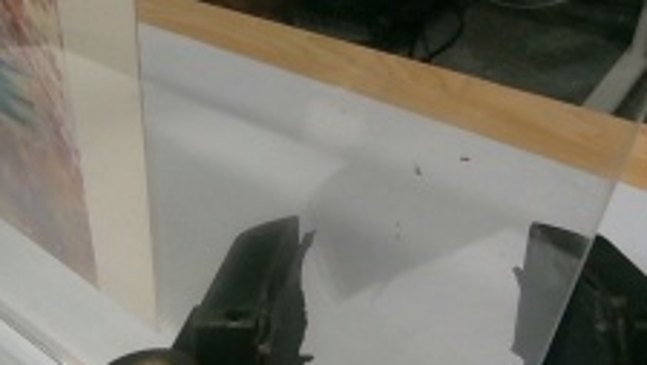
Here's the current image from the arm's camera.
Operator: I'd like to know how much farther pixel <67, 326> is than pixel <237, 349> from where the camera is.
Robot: 17.5 cm
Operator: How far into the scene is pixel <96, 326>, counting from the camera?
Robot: 24.8 cm
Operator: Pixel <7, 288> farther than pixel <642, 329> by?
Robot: 19.8 cm
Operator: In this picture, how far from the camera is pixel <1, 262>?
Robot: 28.0 cm
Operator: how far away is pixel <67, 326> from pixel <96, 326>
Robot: 1.2 cm
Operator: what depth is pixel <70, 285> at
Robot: 26.7 cm
